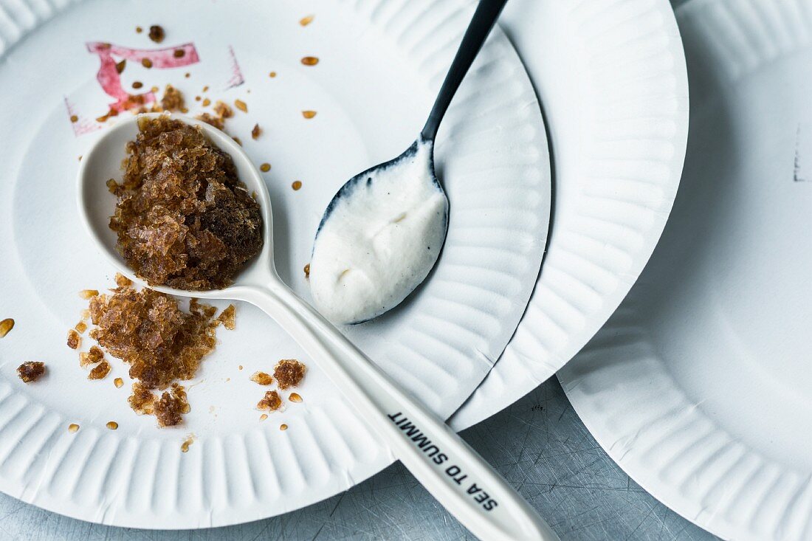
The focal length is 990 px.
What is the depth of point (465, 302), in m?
0.25
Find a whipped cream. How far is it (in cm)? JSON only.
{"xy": [379, 239], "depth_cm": 24.6}
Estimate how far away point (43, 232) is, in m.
0.26
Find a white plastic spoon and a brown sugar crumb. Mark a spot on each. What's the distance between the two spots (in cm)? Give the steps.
White plastic spoon: at (328, 351), depth: about 23.7 cm
Brown sugar crumb: at (184, 209), depth: about 24.3 cm
Gap across the image: about 4.9 cm
Depth gap = 24.3 - 23.7 = 0.6 cm
Total distance = sqrt(gap across the image^2 + depth gap^2) = sqrt(4.9^2 + 0.6^2) = 4.9 cm
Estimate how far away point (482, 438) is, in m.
0.26
